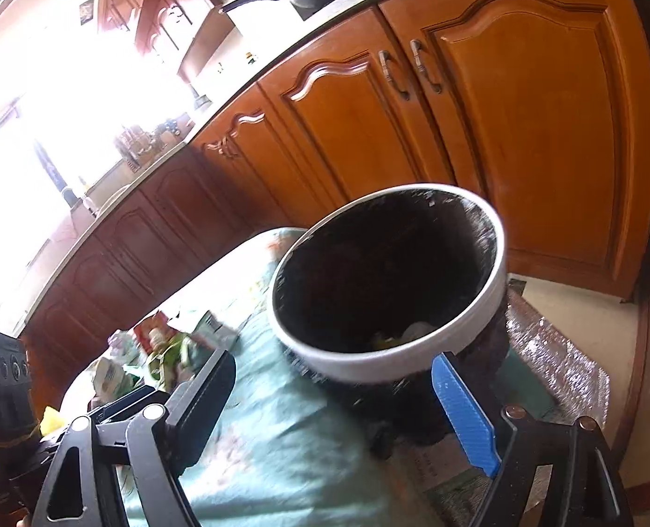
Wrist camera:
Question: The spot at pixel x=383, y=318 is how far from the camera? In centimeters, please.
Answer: Around 33.6 cm.

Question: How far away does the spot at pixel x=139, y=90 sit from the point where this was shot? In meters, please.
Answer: Around 1.559 m.

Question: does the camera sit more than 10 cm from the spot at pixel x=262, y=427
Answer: Yes.

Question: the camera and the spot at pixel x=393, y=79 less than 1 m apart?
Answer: Yes.

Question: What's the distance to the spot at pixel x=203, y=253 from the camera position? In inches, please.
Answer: Around 61.0 in.

